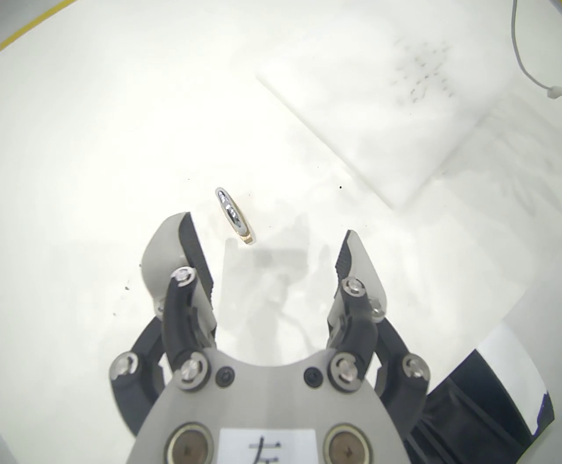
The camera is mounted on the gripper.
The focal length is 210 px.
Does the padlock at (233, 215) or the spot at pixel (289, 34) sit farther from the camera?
the spot at pixel (289, 34)
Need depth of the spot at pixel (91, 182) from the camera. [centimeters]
19.3 cm
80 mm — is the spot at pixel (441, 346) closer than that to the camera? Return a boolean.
false
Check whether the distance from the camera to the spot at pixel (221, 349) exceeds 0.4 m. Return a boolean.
false
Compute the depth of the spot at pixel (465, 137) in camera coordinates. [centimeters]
21.6 cm
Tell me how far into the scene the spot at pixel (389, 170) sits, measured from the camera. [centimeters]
20.8 cm
